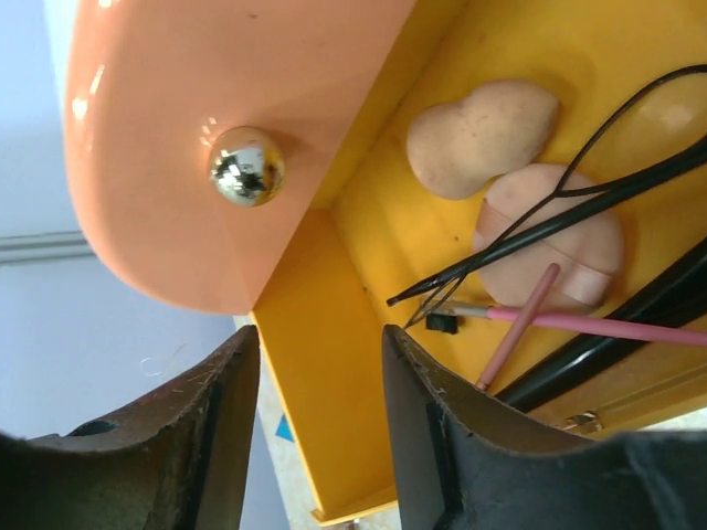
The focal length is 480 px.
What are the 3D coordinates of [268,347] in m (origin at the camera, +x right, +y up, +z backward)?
(-0.041, -0.040, -0.229)

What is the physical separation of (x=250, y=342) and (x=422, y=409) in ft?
0.178

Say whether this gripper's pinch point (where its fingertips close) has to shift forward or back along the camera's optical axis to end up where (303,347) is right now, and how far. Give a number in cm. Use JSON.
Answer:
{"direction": "forward", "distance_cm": 8.8}

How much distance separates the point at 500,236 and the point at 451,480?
0.128 m

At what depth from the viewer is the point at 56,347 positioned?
63.5 cm

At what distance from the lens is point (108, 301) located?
0.695m

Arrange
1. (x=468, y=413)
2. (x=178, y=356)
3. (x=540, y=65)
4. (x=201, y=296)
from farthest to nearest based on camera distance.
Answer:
1. (x=178, y=356)
2. (x=201, y=296)
3. (x=540, y=65)
4. (x=468, y=413)

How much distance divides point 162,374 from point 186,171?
2.039ft

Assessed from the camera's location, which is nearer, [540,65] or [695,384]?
[695,384]

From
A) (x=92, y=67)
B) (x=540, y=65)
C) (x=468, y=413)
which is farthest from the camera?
(x=540, y=65)

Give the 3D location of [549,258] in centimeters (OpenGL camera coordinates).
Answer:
(6.8, 0.2, -16.9)

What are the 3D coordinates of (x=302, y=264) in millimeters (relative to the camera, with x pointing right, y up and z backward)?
(-29, 0, -266)

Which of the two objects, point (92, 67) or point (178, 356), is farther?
point (178, 356)

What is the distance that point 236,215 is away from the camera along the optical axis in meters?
0.172

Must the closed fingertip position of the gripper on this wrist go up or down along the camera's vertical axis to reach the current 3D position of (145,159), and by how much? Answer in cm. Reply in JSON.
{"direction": "up", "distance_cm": 5.2}

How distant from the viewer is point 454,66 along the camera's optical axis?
0.674ft

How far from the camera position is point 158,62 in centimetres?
11.7

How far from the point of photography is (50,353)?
627 millimetres

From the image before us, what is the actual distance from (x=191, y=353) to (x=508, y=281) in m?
0.637

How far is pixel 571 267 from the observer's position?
163 mm

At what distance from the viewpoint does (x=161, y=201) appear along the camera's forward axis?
15.2 centimetres

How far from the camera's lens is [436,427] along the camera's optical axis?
8.0 cm

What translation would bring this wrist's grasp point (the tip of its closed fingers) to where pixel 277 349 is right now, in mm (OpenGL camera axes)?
(-27, -20, -82)

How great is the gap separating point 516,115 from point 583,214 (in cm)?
3.9

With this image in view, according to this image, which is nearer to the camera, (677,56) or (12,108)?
(677,56)

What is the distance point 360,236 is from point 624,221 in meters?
0.146

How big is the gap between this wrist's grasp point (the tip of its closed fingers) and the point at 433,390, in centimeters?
6.1
